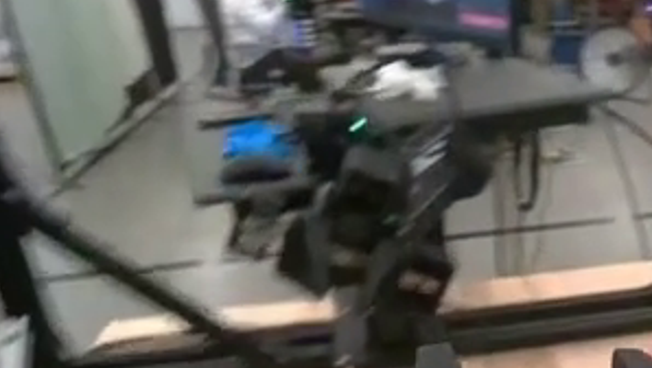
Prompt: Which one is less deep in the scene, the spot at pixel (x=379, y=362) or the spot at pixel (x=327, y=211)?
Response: the spot at pixel (x=327, y=211)

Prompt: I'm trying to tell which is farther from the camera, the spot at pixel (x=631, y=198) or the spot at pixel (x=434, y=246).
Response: The spot at pixel (x=631, y=198) lies farther out.

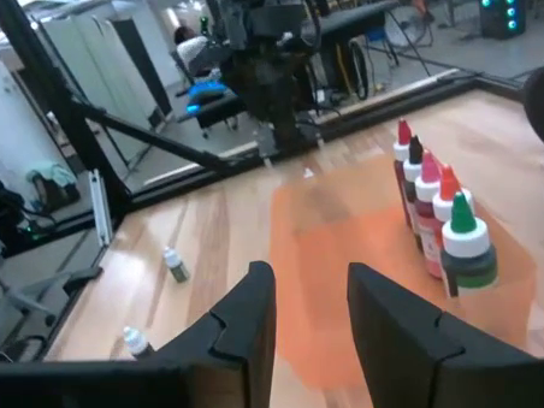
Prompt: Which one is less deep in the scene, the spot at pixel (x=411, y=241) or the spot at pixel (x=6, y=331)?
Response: the spot at pixel (x=411, y=241)

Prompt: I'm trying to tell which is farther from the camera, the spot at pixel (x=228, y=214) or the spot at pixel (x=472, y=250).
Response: The spot at pixel (x=228, y=214) lies farther out.

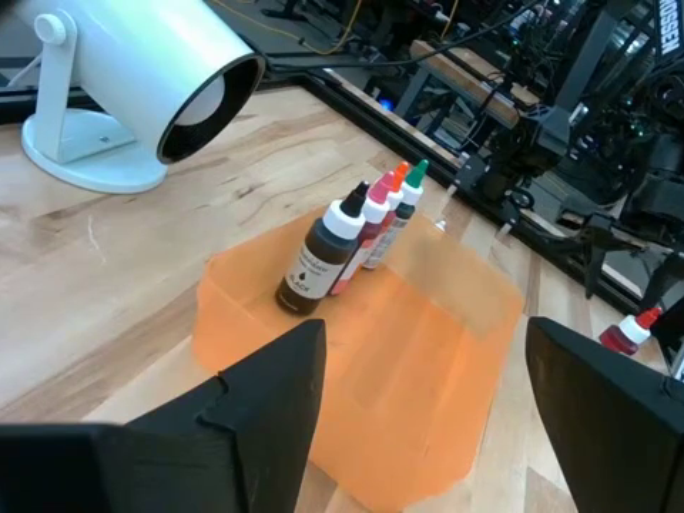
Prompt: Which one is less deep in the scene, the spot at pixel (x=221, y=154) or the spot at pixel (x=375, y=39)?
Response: the spot at pixel (x=221, y=154)

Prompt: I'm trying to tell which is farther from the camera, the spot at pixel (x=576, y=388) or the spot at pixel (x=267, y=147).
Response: The spot at pixel (x=267, y=147) lies farther out.

